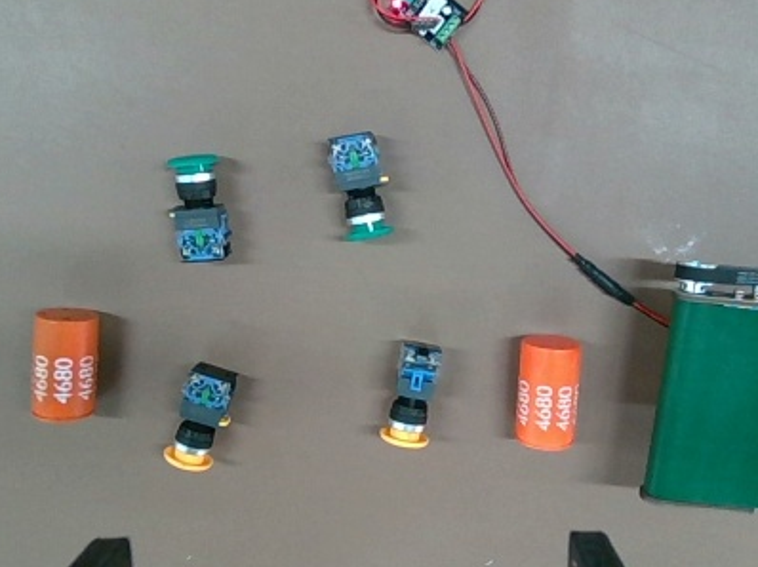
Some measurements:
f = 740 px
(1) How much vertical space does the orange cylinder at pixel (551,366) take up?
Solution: 44 millimetres.
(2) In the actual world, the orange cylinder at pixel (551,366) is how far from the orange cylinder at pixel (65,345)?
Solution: 362 millimetres.
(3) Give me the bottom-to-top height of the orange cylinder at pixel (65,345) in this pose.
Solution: 42 millimetres.
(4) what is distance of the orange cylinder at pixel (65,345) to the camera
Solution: 548 millimetres.
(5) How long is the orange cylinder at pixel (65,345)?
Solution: 85 millimetres.
